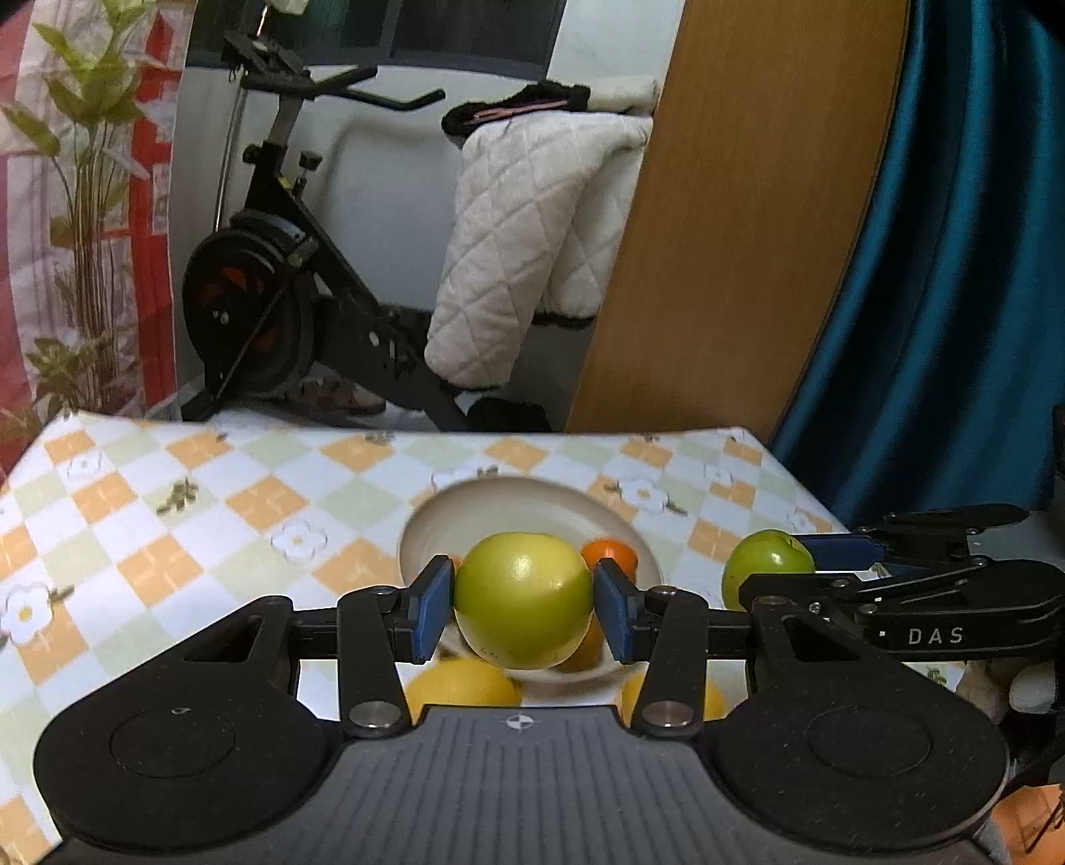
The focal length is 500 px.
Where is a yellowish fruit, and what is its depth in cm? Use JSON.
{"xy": [523, 589], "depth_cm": 14.3}
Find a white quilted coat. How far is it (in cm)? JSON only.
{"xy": [549, 181], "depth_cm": 68.8}
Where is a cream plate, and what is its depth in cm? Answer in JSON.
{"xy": [467, 512], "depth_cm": 39.9}
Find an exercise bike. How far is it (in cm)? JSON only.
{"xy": [275, 301], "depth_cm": 104.3}
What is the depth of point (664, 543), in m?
0.436
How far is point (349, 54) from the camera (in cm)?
105.9
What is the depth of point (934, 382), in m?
0.466
